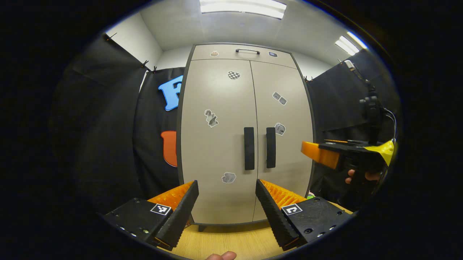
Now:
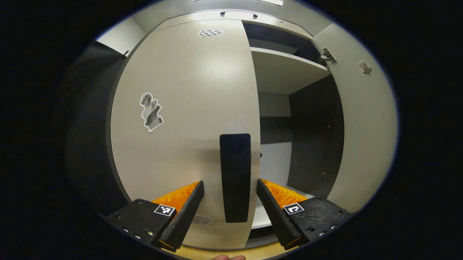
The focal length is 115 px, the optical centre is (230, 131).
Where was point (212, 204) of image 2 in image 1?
[236, 161]
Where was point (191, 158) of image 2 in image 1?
[230, 138]
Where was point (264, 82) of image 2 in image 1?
hidden
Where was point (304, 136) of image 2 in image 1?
hidden
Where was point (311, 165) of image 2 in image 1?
hidden
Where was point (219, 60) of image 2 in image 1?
[241, 97]
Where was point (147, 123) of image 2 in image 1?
[209, 123]
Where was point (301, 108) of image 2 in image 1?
hidden
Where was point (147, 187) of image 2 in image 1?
[202, 155]
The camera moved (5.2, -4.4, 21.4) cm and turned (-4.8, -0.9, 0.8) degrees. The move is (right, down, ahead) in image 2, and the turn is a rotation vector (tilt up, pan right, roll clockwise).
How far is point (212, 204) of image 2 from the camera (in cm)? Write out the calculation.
In image 1: (236, 161)
Lens distortion: too large to triangulate
Estimated depth ≈ 13.5 cm
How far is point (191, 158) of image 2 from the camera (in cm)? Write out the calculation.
In image 1: (230, 138)
Lens distortion: too large to triangulate
Estimated depth ≈ 13.1 cm
